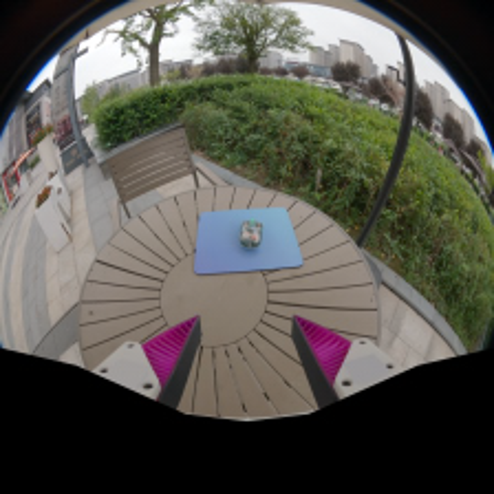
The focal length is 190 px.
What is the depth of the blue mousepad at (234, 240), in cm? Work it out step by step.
Actual span ≈ 25.8 cm
Opposite edges: (198, 243), (294, 237)
Span in the image = sqrt((294 - 198)^2 + (243 - 237)^2) = 96 px
Distance from the camera = focal length * actual span / span in the image = 190 * 25.8 / 96 = 51.1 cm
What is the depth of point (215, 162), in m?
2.277
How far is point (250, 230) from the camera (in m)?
0.482
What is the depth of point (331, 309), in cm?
38.1
